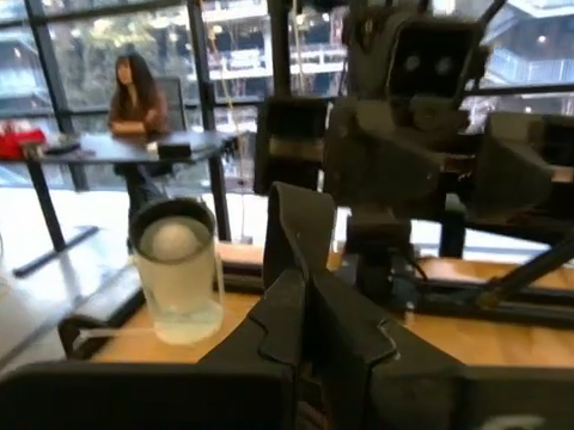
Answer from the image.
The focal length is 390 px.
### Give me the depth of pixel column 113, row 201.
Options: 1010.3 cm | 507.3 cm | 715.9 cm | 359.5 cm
359.5 cm

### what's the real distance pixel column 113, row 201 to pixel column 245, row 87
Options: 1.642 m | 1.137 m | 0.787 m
1.642 m

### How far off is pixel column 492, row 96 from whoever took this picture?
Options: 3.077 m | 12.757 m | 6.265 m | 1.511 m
3.077 m

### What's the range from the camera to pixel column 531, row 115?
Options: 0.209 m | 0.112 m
0.209 m

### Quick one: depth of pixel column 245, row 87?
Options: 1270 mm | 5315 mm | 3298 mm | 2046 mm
3298 mm

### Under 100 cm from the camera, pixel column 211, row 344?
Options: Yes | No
Yes

